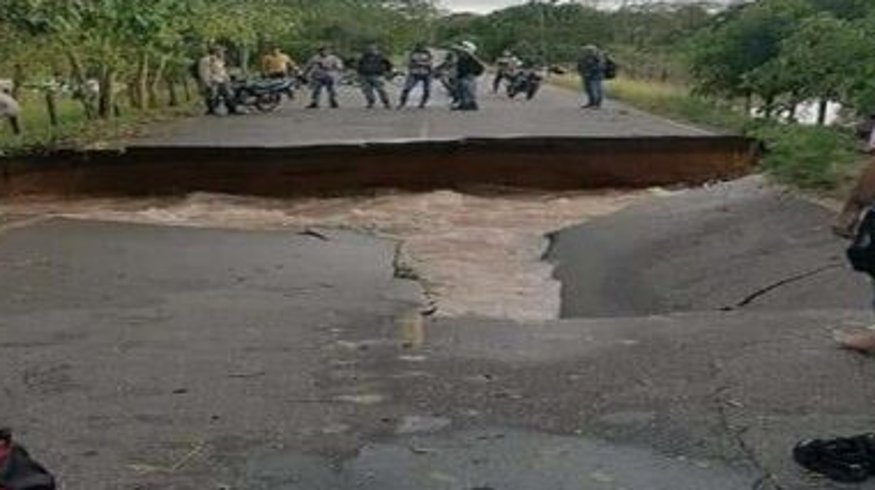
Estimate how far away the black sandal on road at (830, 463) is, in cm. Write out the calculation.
Edge pixels: (794, 461), (864, 459)
Real span ≈ 24.6 cm
Span in the image = sqrt((864 - 794)^2 + (461 - 459)^2) = 70 px
Focal length ≈ 1430 px
Distance from the camera = focal length * real span / span in the image = 1430 * 24.6 / 70 = 502.5 cm
